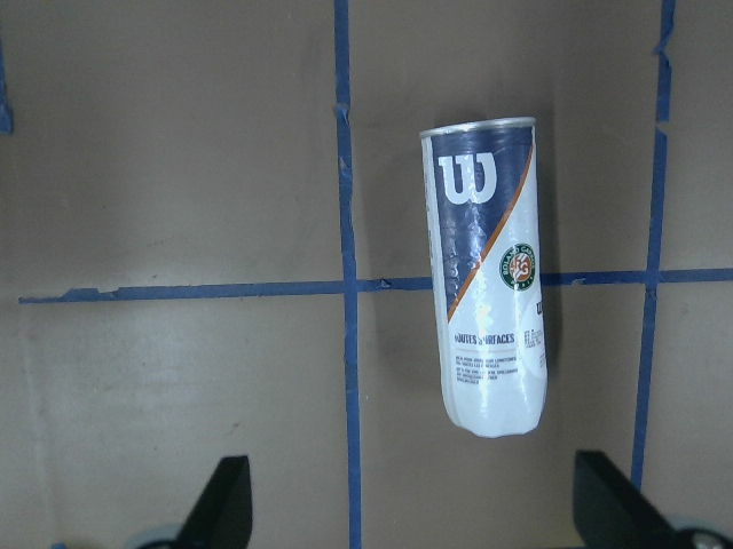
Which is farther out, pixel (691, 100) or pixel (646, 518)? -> pixel (691, 100)
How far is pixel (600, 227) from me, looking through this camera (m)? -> 0.409 metres
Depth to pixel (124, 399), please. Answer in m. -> 0.415 metres
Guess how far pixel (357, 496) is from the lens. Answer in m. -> 0.439 metres
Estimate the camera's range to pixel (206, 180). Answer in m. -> 0.389 metres
